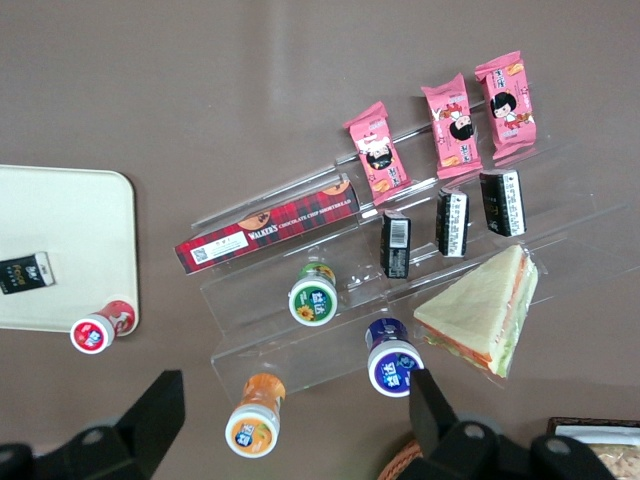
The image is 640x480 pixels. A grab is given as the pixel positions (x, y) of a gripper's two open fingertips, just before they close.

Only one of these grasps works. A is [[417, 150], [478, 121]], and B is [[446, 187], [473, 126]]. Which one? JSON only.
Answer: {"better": "A", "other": "blocked"}

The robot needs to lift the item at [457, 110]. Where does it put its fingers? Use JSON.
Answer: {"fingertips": [[419, 137], [473, 120]]}

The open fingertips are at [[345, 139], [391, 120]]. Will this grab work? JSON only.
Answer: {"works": true}

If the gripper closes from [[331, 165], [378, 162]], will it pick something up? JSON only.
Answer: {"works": false, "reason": "finger_hits_object"}

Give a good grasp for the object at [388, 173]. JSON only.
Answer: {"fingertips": [[356, 167], [397, 147]]}

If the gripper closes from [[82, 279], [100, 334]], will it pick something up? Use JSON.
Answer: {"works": false, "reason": "finger_hits_object"}

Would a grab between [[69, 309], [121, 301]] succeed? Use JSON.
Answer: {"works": false, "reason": "slips"}

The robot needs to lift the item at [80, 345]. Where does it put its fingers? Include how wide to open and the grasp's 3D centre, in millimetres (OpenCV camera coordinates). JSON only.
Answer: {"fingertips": [[87, 307], [118, 346]], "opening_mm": 75, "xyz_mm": [-333, 131, 575]}

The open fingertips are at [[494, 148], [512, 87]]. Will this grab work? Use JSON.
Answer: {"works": false, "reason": "too_narrow"}

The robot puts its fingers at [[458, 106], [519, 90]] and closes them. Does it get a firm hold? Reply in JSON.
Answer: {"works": false, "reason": "blocked"}

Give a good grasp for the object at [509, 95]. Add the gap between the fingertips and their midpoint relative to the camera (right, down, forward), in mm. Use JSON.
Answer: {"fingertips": [[468, 112], [532, 93]], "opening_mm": 88, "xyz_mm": [235, -184, 511]}

